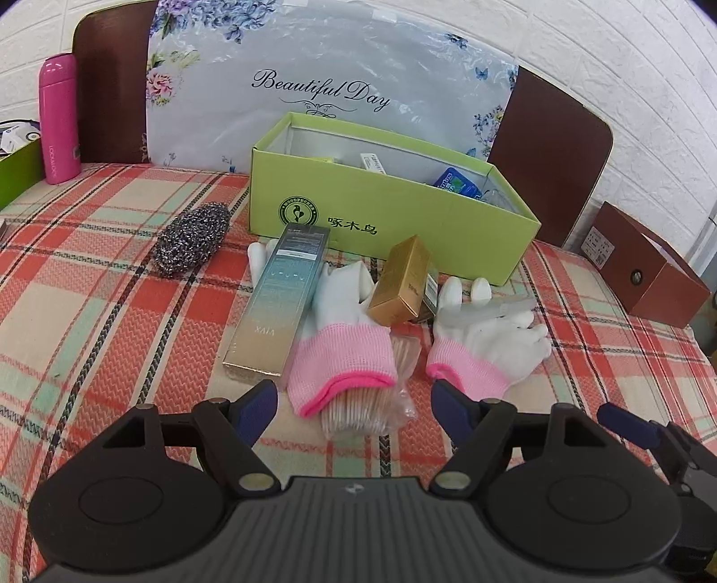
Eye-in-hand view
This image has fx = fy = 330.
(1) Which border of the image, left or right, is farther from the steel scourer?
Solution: right
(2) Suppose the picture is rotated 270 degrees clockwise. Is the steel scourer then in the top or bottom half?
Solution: bottom
